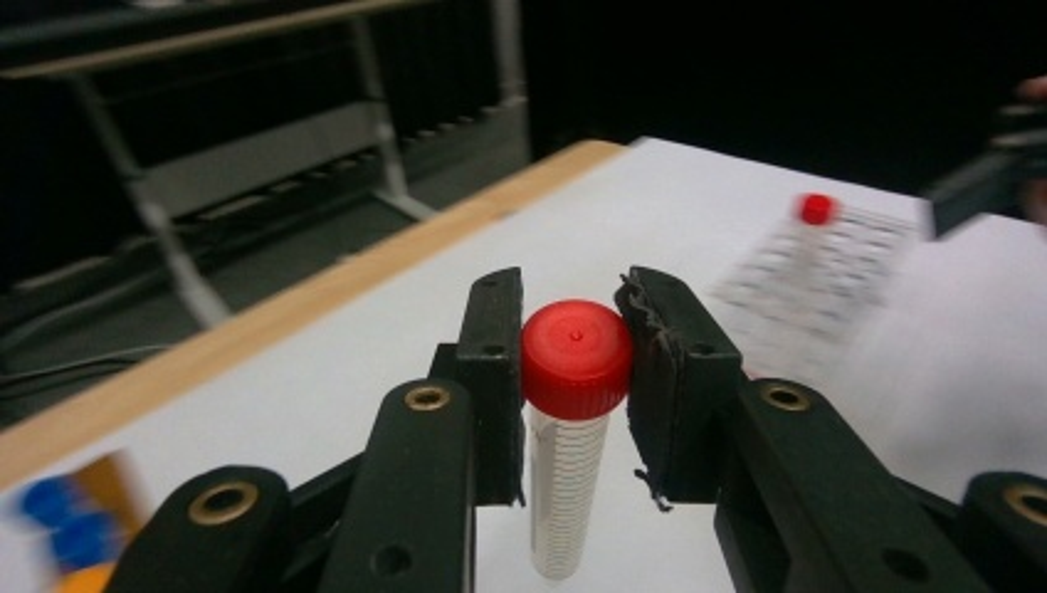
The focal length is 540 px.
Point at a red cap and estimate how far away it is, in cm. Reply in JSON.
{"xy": [576, 349], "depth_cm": 8.8}
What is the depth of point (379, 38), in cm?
216.3
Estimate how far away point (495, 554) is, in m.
0.28
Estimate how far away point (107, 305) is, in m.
1.63
